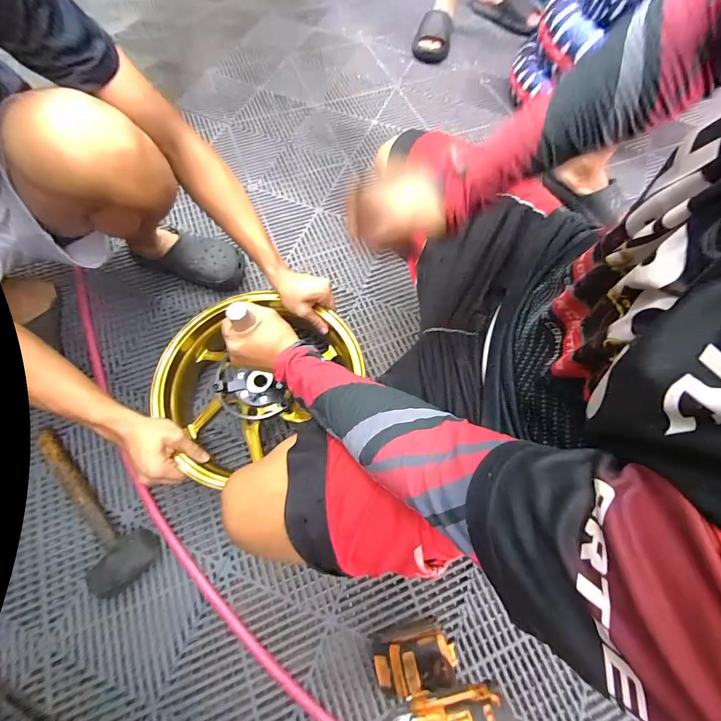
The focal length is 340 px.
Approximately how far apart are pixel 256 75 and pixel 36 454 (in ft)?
3.833

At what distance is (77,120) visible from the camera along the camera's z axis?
34.8cm

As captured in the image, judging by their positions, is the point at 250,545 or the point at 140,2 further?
the point at 140,2

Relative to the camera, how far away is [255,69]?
41.23 inches

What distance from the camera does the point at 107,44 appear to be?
15.72 inches

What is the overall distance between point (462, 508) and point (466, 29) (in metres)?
1.576

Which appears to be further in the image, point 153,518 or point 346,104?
point 346,104

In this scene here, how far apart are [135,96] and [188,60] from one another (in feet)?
3.344

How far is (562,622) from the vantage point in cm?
15.9

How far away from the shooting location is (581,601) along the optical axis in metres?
0.146

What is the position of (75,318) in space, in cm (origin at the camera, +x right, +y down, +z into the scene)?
(-61.7, -9.1, 72.6)

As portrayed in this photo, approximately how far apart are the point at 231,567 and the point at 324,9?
1762 millimetres

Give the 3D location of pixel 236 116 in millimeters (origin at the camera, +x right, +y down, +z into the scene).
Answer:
(-359, -708, 974)

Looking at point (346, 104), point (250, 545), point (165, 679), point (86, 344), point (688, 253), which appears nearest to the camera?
point (688, 253)

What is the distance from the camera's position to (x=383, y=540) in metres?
0.339

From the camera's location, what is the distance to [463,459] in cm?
24.0

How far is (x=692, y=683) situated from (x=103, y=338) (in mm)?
918

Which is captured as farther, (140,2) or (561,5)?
(140,2)

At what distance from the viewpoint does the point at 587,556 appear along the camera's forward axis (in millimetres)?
150

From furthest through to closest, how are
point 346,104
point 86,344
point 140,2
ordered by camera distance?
1. point 140,2
2. point 346,104
3. point 86,344

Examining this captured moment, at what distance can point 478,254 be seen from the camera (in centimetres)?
45.0

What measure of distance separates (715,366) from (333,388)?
29.8 cm

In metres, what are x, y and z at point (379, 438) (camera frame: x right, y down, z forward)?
(0.017, 0.070, 0.302)
